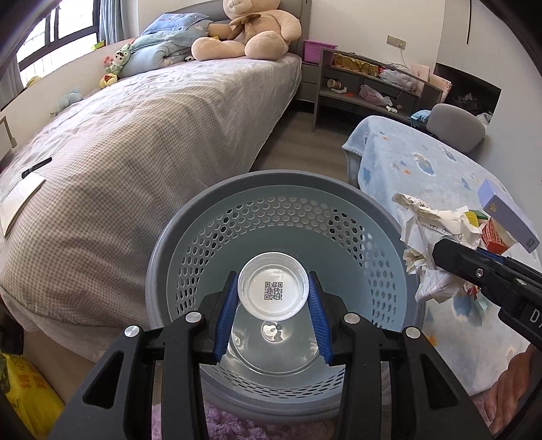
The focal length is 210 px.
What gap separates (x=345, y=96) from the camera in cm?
107.9

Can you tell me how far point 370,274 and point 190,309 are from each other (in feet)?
0.74

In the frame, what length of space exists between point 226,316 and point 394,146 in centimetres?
48.0

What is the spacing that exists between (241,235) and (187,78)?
1.779ft

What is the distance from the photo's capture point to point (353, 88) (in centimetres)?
118.8

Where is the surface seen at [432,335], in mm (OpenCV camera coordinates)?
(172, 111, 152)

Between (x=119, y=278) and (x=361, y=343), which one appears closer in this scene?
(x=361, y=343)

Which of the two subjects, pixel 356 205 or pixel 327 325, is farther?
pixel 356 205

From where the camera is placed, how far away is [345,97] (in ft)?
3.47

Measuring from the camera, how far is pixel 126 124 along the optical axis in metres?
0.27

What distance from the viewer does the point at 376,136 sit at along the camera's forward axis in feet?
1.33

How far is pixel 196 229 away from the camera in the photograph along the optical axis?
0.23m

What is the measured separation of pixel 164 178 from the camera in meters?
0.36

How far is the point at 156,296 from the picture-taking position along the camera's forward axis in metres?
0.14

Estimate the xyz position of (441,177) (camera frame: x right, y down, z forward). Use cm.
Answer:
(37.0, -11.7, 33.4)

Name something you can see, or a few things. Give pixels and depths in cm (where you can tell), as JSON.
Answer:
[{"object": "checked bed", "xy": [136, 135], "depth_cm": 27.7}, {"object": "perforated grey plastic wastebasket", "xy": [339, 216], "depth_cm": 26.5}, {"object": "round clear plastic lid", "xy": [273, 291]}]

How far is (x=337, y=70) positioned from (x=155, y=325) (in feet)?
5.62

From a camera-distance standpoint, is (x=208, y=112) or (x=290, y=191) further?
(x=208, y=112)
